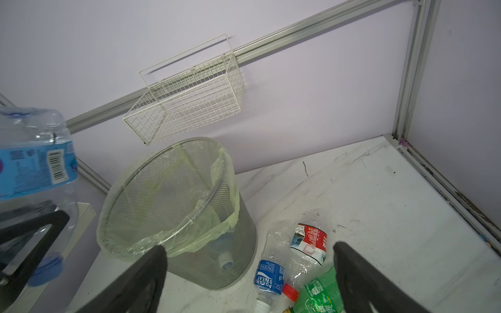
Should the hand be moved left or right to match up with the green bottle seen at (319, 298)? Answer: right
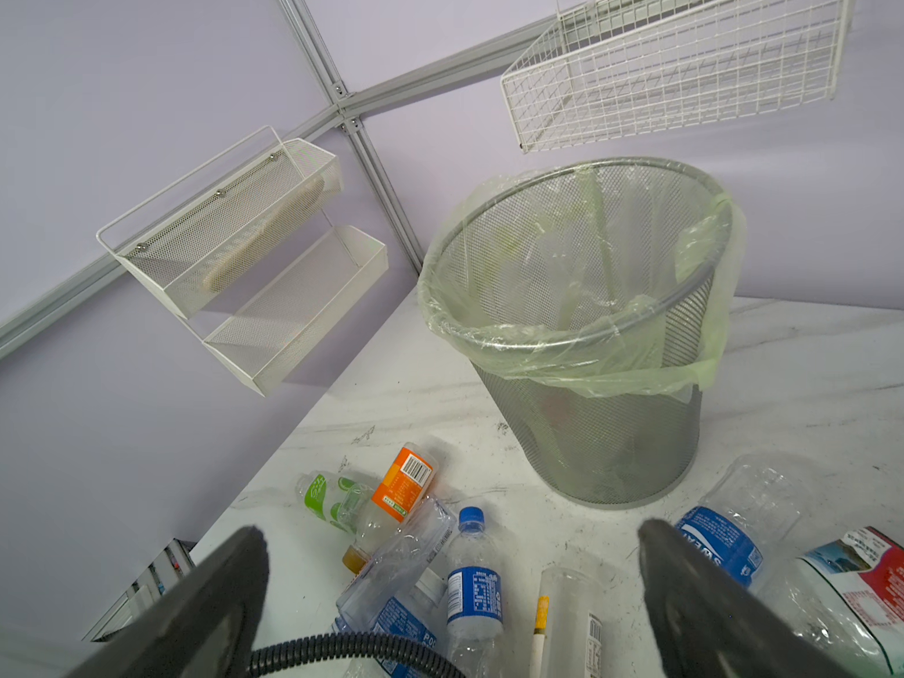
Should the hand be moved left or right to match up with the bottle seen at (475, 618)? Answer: right
